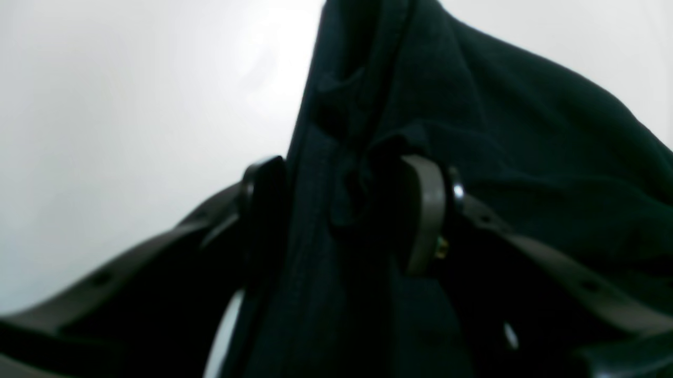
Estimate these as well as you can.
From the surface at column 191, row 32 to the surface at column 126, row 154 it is 0.050 m.
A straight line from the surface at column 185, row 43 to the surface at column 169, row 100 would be 0.022 m long.
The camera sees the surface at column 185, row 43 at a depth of 0.104 m.
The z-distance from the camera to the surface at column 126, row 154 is 0.099 m.
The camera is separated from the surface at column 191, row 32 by 0.105 m.
